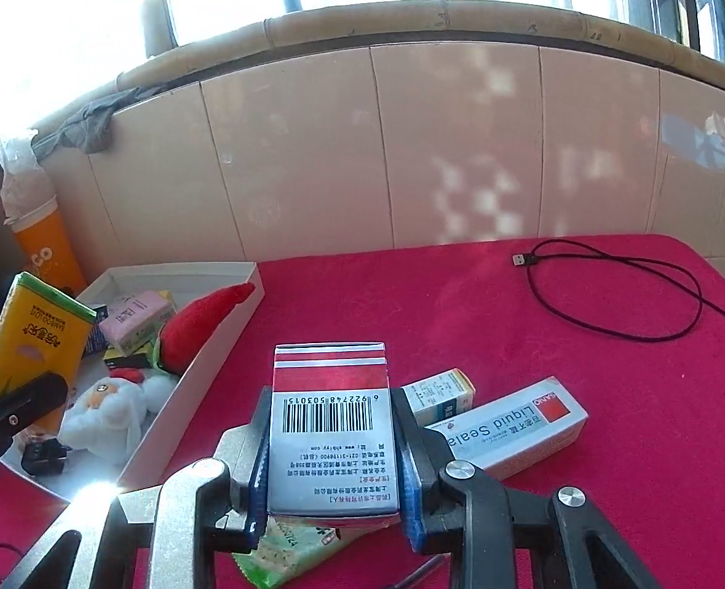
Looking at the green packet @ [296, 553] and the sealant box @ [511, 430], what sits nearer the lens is the green packet.
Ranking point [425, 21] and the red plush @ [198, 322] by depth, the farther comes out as point [425, 21].
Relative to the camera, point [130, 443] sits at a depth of 22.4 centimetres.
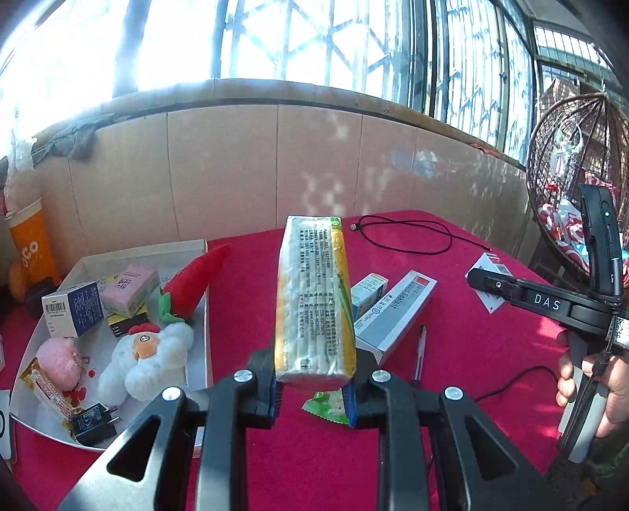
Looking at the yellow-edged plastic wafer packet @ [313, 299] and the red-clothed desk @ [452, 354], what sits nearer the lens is the yellow-edged plastic wafer packet.
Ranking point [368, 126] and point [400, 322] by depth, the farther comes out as point [368, 126].
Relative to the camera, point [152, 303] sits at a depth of 25.5 centimetres.
